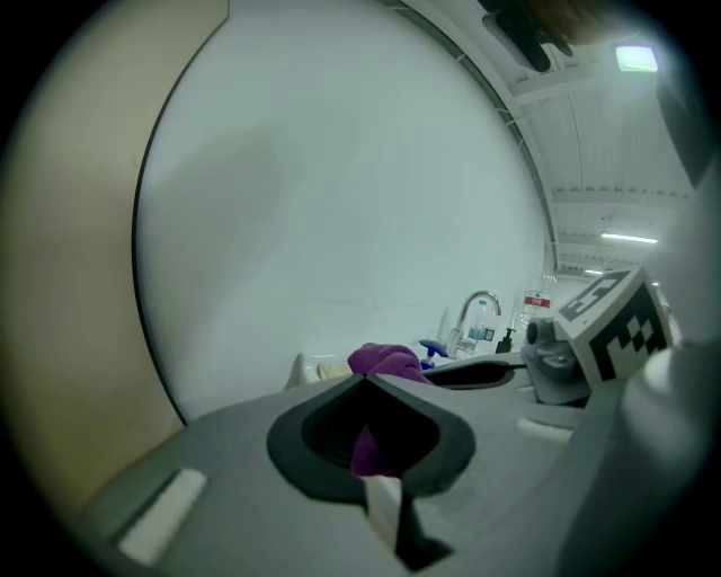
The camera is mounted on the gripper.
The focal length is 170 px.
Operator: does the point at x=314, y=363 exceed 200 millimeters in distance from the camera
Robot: yes
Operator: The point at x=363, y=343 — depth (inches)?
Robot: 17.1 inches
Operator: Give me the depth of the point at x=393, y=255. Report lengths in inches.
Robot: 17.3 inches
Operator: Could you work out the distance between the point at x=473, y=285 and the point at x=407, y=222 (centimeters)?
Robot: 46.1 centimeters
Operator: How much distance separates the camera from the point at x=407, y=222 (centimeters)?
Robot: 44.7 centimeters
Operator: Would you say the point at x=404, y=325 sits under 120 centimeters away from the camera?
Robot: yes
